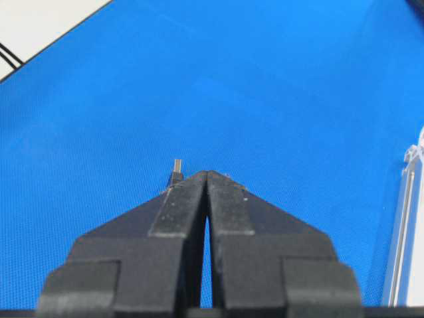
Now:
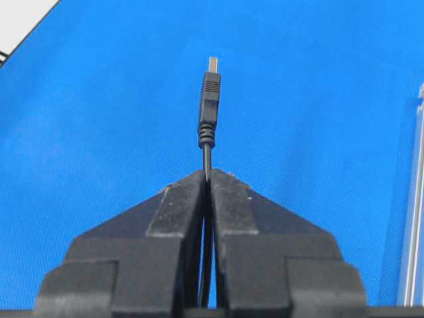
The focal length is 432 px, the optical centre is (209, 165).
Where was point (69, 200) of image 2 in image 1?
[65, 203]
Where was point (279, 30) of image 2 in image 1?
[282, 83]
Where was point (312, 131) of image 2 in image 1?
[304, 175]
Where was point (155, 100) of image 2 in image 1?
[161, 125]
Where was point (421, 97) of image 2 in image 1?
[406, 161]
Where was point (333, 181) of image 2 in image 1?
[321, 224]
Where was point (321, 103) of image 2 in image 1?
[315, 152]
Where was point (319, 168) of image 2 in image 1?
[309, 210]
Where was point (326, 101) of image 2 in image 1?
[320, 151]
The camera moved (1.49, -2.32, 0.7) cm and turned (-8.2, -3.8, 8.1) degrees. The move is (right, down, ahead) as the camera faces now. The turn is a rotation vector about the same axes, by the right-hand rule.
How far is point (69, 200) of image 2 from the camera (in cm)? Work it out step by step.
Match in image 1: (65, 203)
Lens distortion: small
Corrected for the turn = (65, 203) rotated by (8.2, 3.8, -8.1) degrees = (99, 159)
Disparity in y = 159 - 200 = -41 px
Pixels from centre = 159 - 165 = -6 px
Depth = (focal length * move down - pixels from centre * move ahead) / disparity = (432 * (-2.32) - (-6) * 0.7) / (-41) = (-1002.24 - (-4.2)) / (-41) = -998.04 / (-41) = 24.3 cm
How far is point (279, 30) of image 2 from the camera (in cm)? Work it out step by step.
Match in image 1: (282, 83)
Lens distortion: small
Corrected for the turn = (282, 83) rotated by (8.2, 3.8, -8.1) degrees = (298, 3)
Disparity in y = 3 - 30 = -27 px
Pixels from centre = 3 - 165 = -162 px
Depth = (focal length * move down - pixels from centre * move ahead) / disparity = (432 * (-2.32) - (-162) * 0.7) / (-27) = (-1002.24 - (-113.4)) / (-27) = -888.84 / (-27) = 32.9 cm
